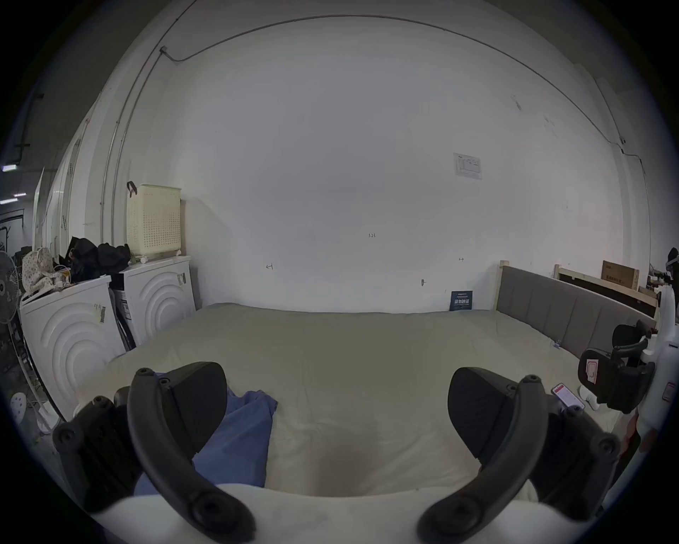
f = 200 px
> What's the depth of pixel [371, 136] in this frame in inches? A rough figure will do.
Close to 41 inches.
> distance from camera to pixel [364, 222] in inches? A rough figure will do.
Somewhere near 45 inches.
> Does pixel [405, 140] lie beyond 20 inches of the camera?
Yes.
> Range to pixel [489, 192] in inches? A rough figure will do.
Estimated at 42 inches.
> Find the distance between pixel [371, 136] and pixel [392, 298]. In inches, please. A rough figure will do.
They're about 40 inches apart.
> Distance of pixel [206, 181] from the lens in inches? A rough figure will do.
Approximately 45 inches.
